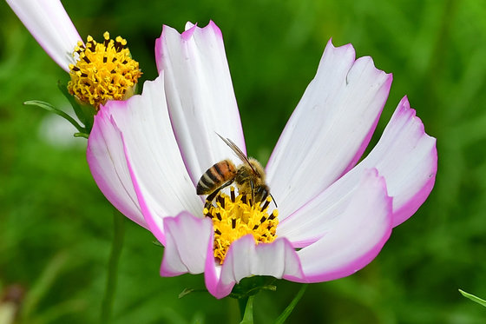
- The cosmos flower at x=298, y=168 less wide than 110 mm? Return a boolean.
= True
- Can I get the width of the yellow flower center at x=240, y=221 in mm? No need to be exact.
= 10
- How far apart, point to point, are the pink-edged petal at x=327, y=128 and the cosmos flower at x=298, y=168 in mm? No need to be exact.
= 9
